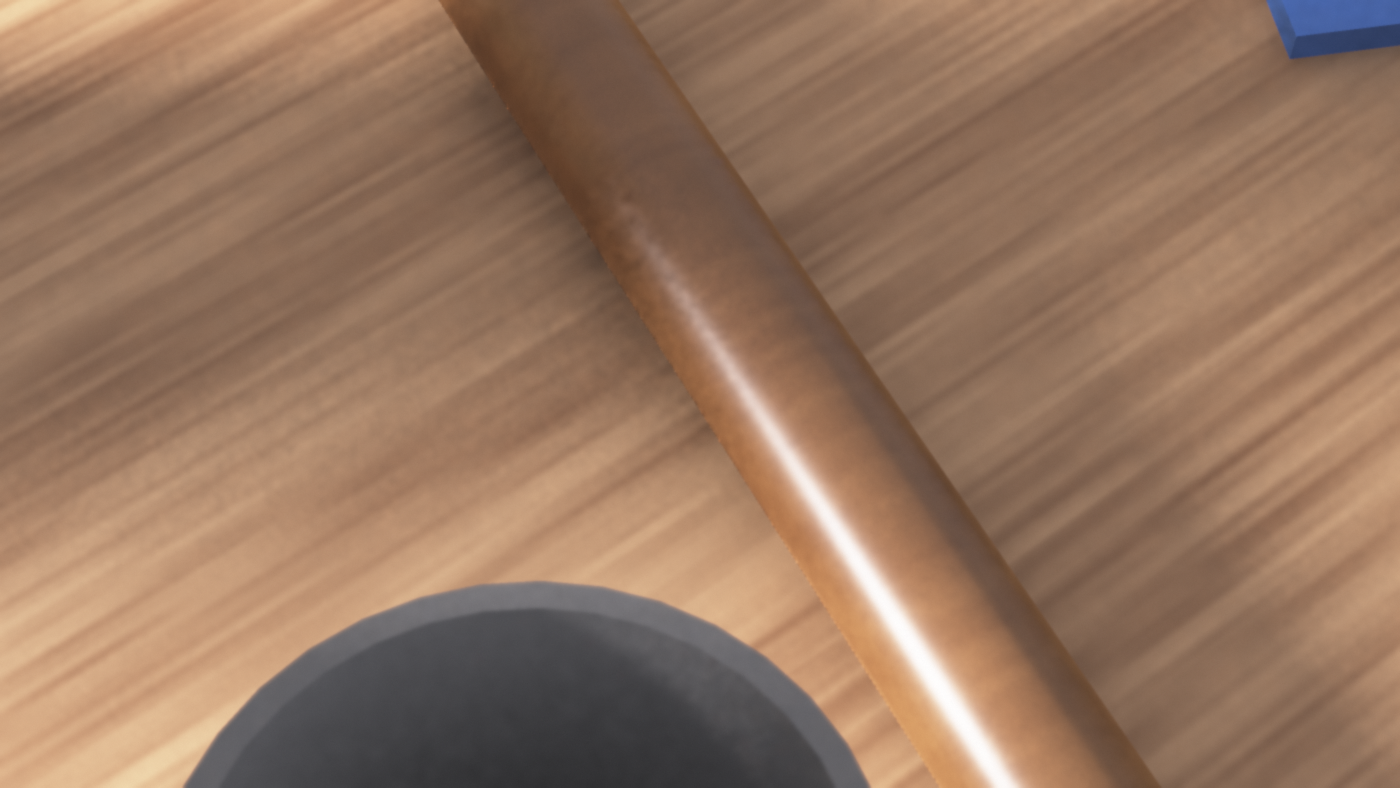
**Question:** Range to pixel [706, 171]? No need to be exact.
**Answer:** 393 mm.

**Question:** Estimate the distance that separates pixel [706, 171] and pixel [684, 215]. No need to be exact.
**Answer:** 10 mm.

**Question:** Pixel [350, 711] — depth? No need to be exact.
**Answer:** 251 mm.

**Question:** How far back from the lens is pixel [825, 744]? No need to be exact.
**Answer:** 240 mm.

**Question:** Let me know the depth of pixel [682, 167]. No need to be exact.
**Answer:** 392 mm.

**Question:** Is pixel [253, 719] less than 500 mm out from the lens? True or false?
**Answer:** True.

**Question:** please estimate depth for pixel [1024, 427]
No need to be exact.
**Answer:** 397 mm.

